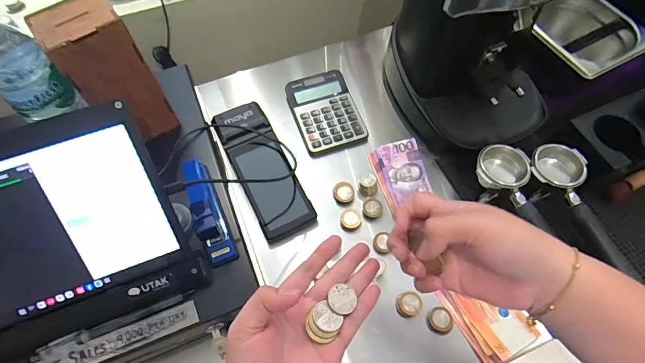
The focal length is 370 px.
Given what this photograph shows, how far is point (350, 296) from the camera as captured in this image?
307 millimetres

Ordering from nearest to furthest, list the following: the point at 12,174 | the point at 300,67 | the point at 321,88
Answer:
the point at 12,174 → the point at 321,88 → the point at 300,67

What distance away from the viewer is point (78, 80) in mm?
389

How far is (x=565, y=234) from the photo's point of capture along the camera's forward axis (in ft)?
1.78

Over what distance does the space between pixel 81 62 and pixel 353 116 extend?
39.1 cm

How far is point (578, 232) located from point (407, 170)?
0.25 meters

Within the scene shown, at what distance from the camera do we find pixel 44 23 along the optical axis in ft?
1.21

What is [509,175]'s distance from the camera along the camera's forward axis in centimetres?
54.0

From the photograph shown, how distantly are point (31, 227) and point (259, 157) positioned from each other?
0.983 feet

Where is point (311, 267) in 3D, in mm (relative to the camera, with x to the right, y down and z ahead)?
(-9, 73, 317)

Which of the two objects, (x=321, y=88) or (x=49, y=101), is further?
(x=321, y=88)

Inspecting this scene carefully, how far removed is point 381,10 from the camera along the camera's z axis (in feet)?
2.71

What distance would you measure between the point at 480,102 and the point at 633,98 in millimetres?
213

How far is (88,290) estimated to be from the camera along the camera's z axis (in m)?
0.38

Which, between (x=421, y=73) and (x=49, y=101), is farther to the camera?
(x=421, y=73)

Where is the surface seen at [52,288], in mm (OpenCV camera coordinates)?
(-270, 107, 375)

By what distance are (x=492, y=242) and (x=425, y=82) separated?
1.267ft

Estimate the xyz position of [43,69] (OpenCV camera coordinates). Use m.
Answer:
(-0.291, -0.117, 0.389)

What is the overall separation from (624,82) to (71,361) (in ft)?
2.91

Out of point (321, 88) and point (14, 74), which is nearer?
point (14, 74)

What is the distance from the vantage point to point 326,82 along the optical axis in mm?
659

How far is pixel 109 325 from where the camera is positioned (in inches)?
15.34

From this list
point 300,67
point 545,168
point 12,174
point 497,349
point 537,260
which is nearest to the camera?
point 537,260
